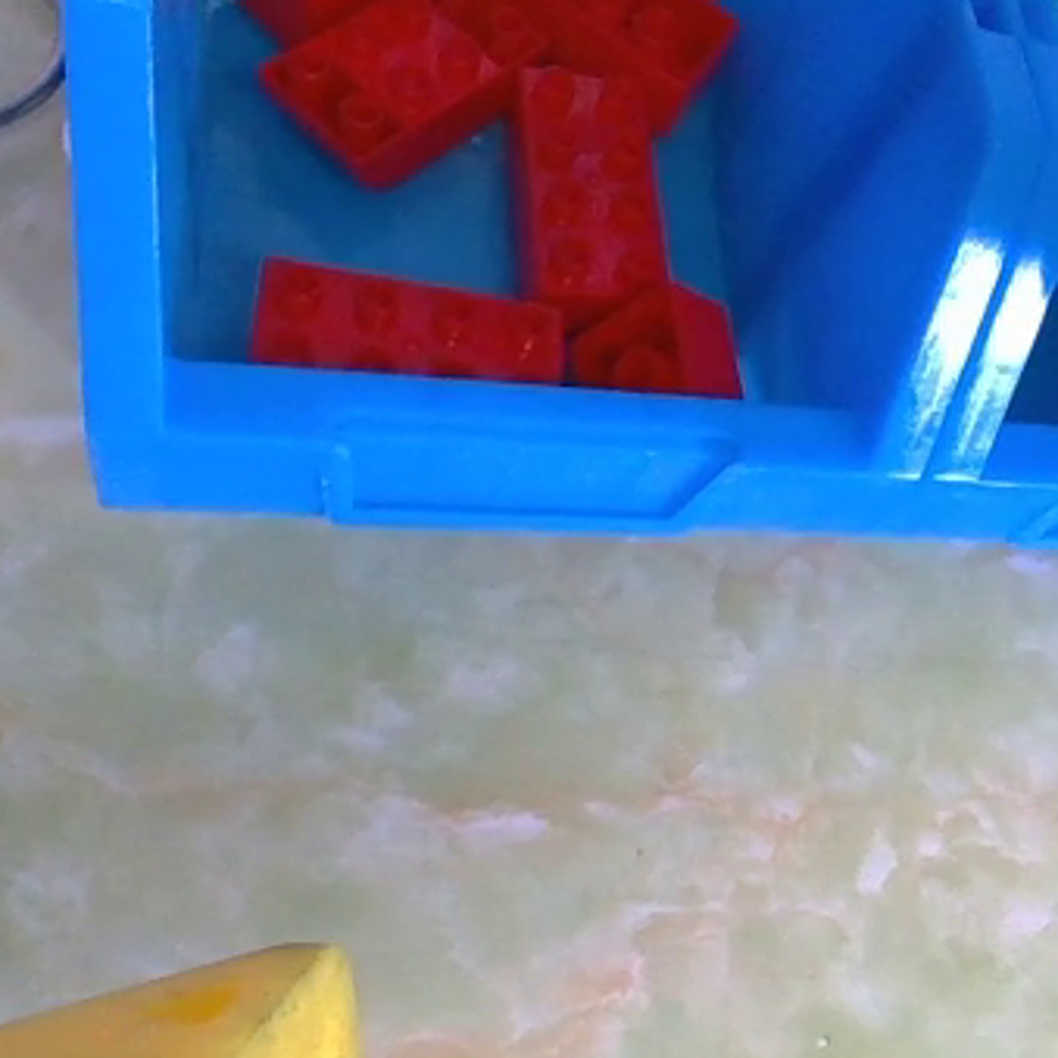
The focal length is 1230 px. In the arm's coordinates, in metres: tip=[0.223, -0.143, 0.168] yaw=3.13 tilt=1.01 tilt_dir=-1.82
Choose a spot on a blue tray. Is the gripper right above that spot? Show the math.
Blue tray: pixel (878, 182)
Going straight down, the gripper lands at: (418, 1048)
Error right in the picture: about 0.061 m
Error up in the picture: about 0.158 m
Picture right, in the arm's axes = (cos(yaw), sin(yaw)) = (cos(3.13), sin(3.13)) = (-1.000, 0.012)
Picture up, in the arm's axes = (-sin(yaw), cos(yaw)) = (-0.012, -1.000)
Move = error right * picture right + error up * picture up = 0.061 * (-1.000, 0.012) + 0.158 * (-0.012, -1.000) = (-0.063, -0.157) m
Goal = tip + move = (0.223, -0.143) + (-0.063, -0.157) = (0.160, -0.300) m
Length of the move = sqrt((-0.063)^2 + (-0.157)^2) = 0.169 m
Lined up (within 0.02 m)? 0.169 >= 0.02, so no
